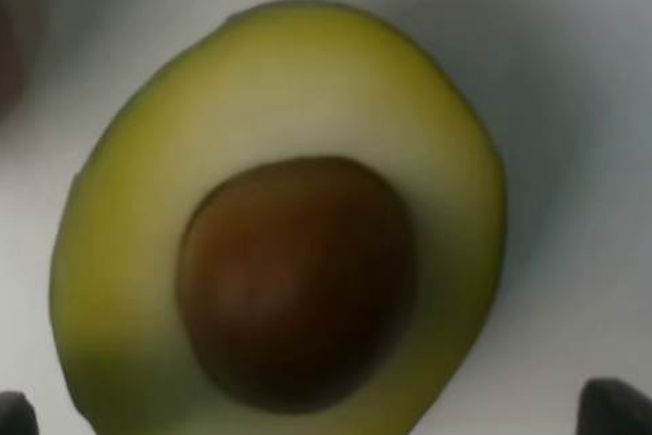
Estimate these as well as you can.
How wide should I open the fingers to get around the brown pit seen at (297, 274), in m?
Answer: 0.035 m
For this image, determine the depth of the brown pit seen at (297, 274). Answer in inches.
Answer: 4.3 in
